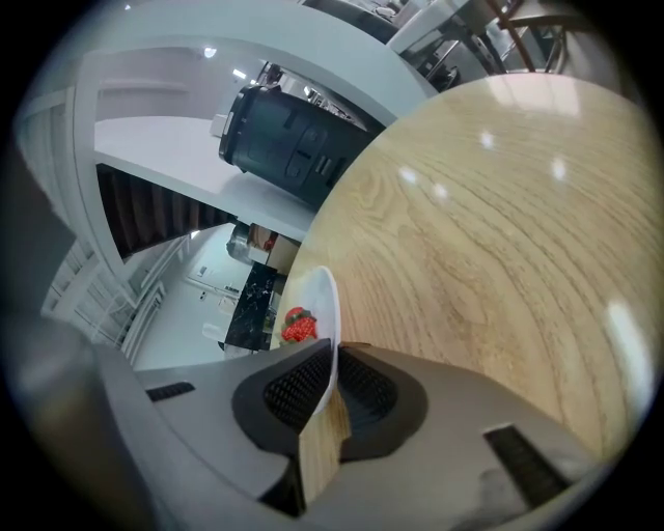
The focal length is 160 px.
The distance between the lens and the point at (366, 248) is one hundred fifty-two millimetres.
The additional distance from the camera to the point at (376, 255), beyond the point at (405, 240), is twenty-five millimetres.
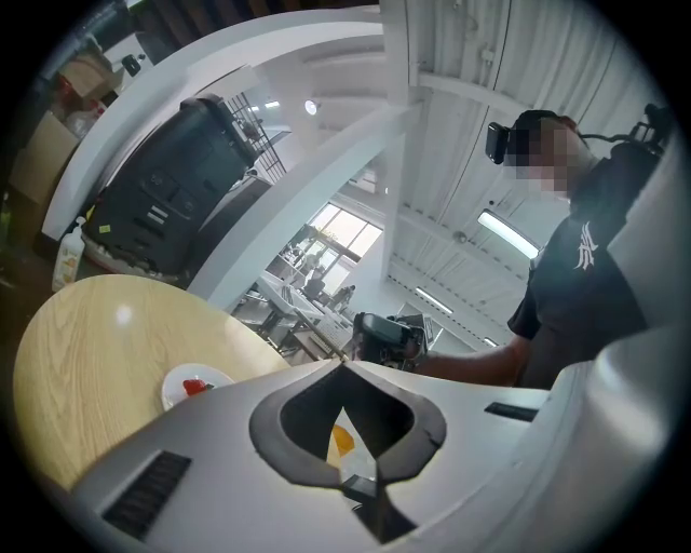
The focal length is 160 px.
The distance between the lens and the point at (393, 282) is four thousand six hundred sixty millimetres.
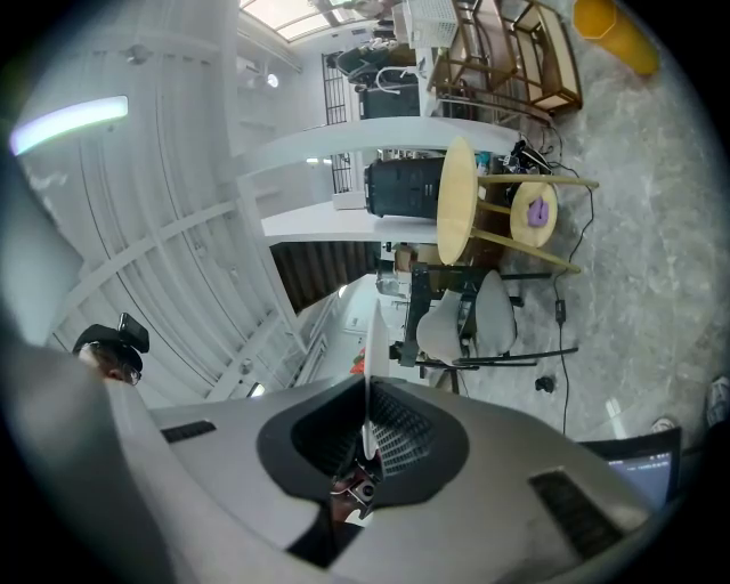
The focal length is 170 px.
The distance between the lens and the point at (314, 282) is two thousand nine hundred eighty-five millimetres.
